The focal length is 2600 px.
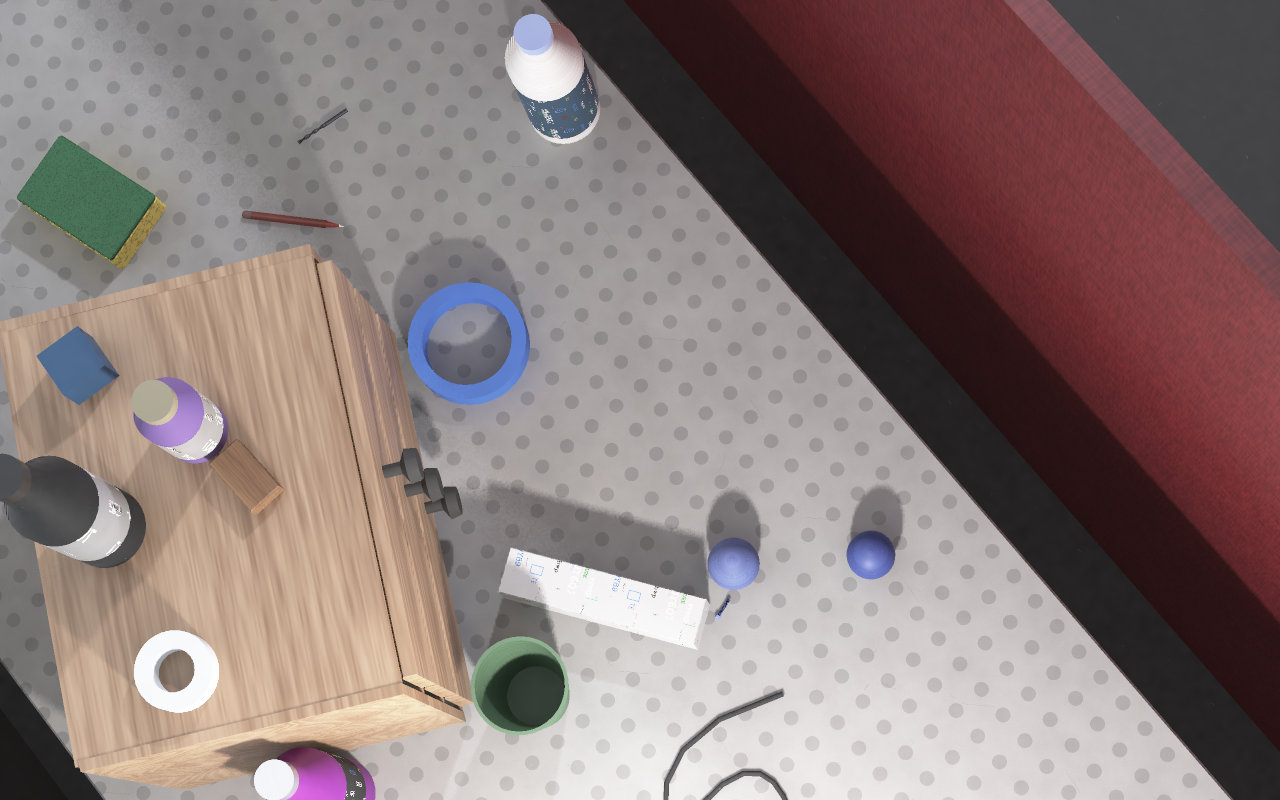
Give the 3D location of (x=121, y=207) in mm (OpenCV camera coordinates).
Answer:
(-443, -164, 2223)

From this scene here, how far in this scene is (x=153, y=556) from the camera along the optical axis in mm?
1917

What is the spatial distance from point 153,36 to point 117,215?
17.8 centimetres

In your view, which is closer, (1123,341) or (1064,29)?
(1064,29)

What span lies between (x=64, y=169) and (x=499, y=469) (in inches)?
18.02

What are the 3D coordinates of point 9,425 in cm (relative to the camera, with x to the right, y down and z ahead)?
(-54.2, 2.2, 223.6)

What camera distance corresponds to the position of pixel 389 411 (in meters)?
2.067

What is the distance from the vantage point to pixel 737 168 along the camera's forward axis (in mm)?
2858

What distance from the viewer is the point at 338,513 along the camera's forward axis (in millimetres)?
1909

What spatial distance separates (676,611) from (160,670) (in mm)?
430

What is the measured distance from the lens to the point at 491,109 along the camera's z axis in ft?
7.376

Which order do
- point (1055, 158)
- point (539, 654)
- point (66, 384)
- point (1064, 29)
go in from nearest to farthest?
point (1064, 29) < point (1055, 158) < point (66, 384) < point (539, 654)

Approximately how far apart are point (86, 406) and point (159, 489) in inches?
3.40

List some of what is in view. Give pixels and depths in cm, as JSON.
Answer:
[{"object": "sponge", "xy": [91, 202], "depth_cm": 222.7}, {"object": "block", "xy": [246, 476], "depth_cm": 190.4}]

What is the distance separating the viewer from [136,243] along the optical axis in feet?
7.360

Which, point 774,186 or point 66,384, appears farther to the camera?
point 774,186

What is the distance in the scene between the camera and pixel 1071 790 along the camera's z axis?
6.852 feet

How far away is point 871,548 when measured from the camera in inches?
82.76
